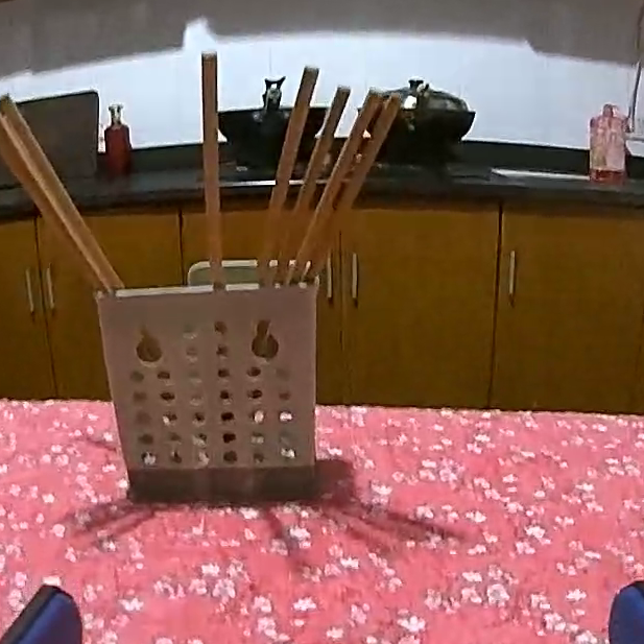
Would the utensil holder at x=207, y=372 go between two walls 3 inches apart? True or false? false
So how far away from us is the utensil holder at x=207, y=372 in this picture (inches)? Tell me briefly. 14.9 inches.
